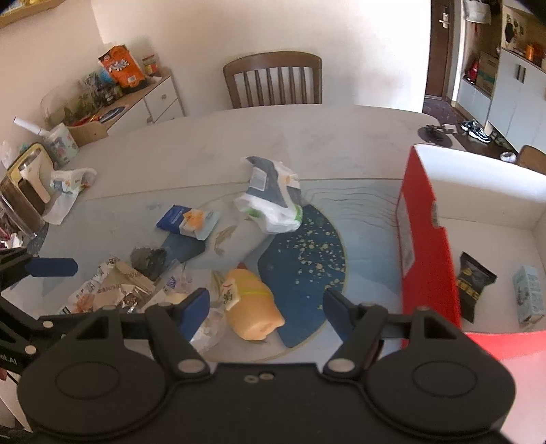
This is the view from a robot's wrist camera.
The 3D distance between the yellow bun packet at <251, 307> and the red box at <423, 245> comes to 0.167 meters.
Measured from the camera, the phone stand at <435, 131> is 0.438 meters away.
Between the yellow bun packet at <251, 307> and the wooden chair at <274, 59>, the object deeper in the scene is the wooden chair.
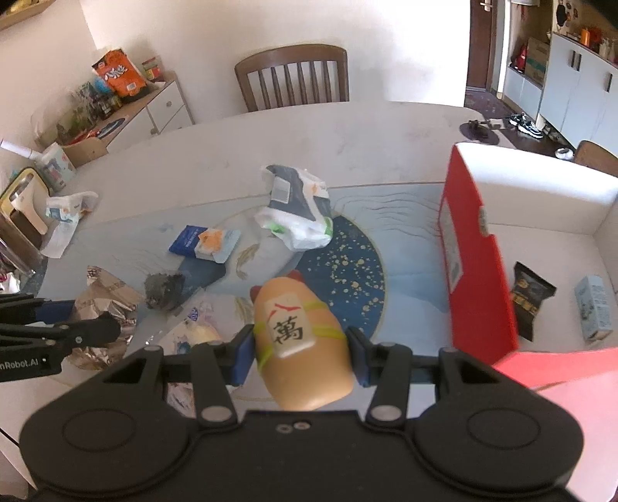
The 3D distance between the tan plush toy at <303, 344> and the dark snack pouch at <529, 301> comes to 0.234 meters.
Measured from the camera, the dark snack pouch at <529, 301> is 0.207 meters away.
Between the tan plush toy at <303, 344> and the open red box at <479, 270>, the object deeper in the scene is the open red box.
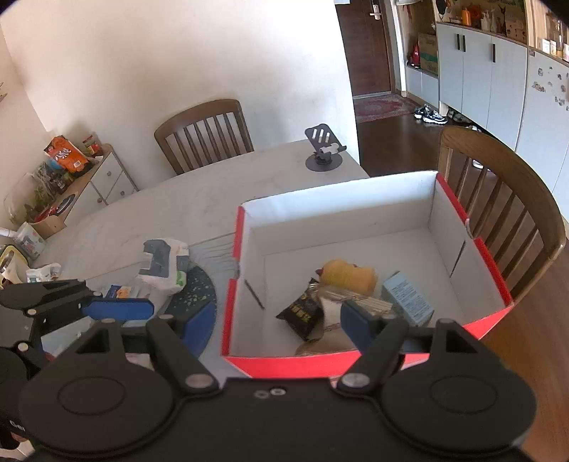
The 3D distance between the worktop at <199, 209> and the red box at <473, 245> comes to 0.516 meters.
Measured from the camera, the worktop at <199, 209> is 0.566 meters away.
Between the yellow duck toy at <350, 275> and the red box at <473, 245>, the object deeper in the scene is the yellow duck toy.
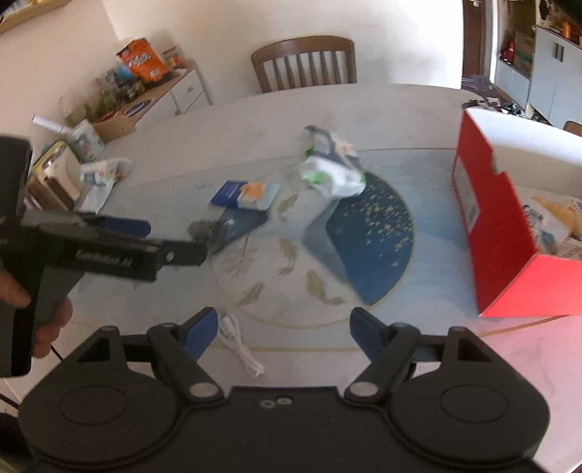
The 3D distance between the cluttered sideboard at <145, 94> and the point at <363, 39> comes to 0.981 meters.
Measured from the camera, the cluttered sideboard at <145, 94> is 0.912 meters away.
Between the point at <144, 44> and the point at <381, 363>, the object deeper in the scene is the point at <144, 44>.
